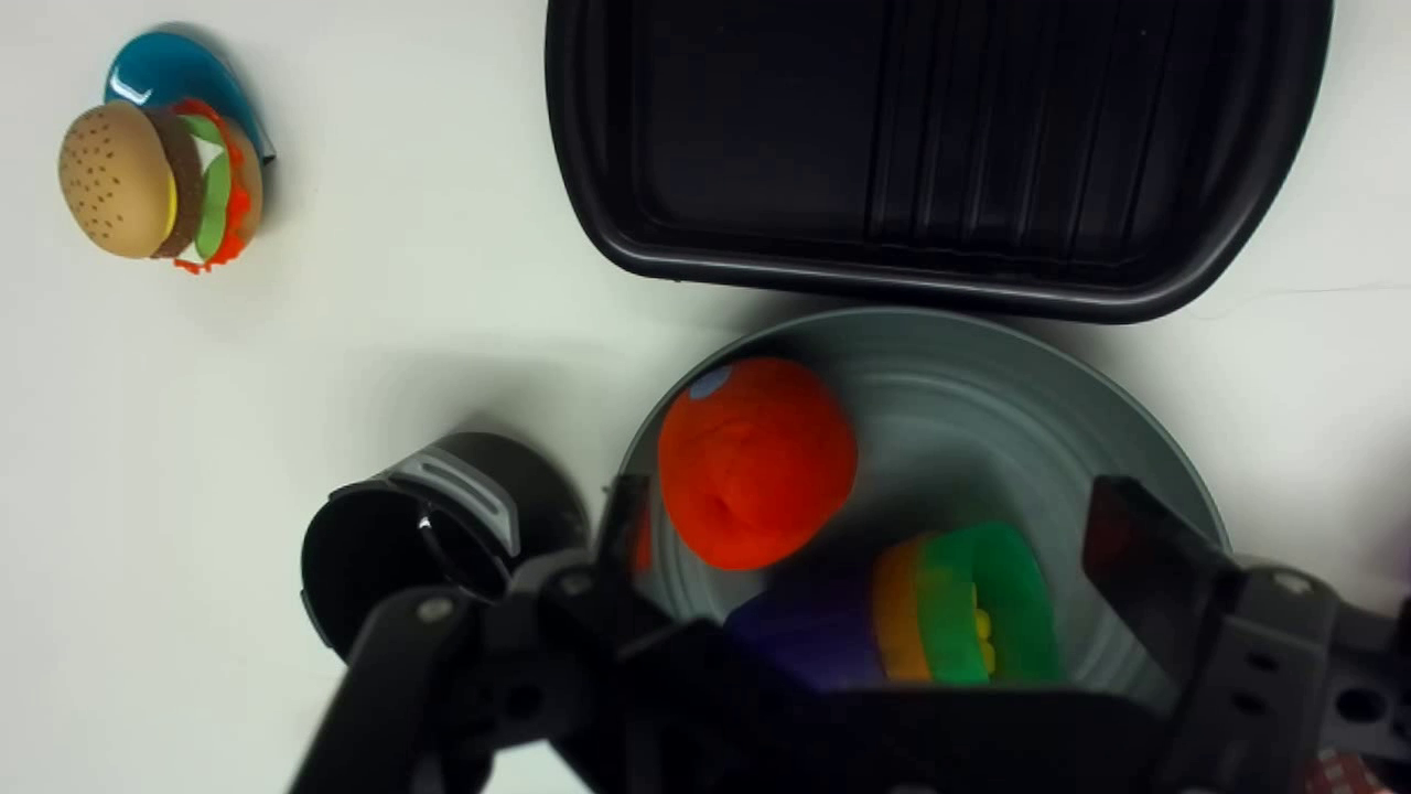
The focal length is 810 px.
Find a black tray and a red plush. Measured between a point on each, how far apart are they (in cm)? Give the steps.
Black tray: pixel (938, 145), depth ≈ 30.1 cm
Red plush: pixel (758, 462), depth ≈ 28.5 cm
Gap across the image ≈ 13.5 cm
Depth gap = 30.1 - 28.5 = 1.6 cm
Distance = √(gap across the image² + depth gap²) = √(13.5² + 1.6²) = 13.6 cm
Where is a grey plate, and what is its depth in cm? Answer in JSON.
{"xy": [980, 429], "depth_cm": 32.9}
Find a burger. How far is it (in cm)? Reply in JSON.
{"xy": [167, 182], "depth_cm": 35.9}
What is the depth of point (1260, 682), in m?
0.09
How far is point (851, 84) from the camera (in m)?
0.30
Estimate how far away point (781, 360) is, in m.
0.32
